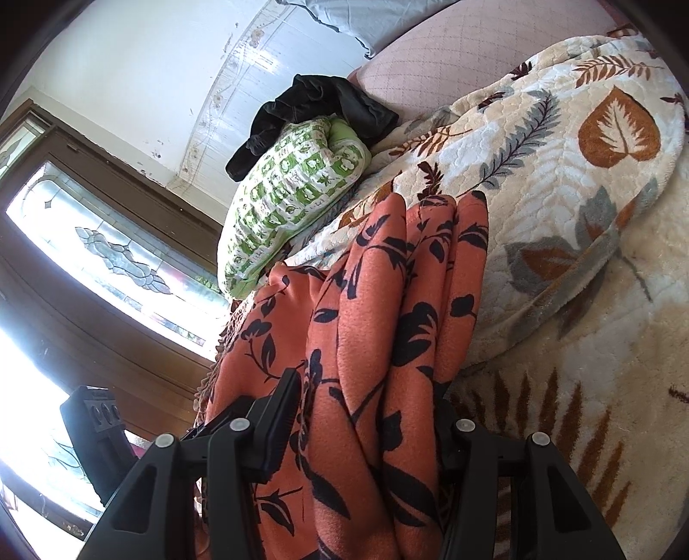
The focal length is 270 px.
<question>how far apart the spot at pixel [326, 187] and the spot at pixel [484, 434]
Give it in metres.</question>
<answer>0.470 metres.</answer>
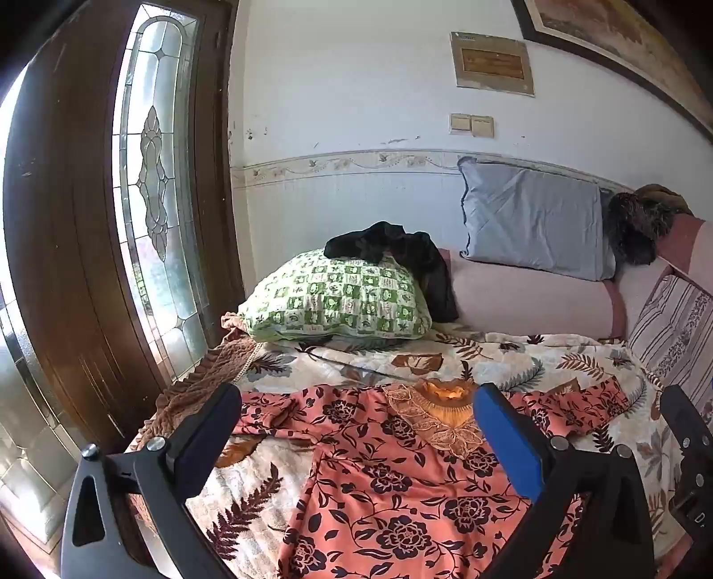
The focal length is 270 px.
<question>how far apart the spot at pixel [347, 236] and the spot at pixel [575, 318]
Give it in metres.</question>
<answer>0.785 metres.</answer>
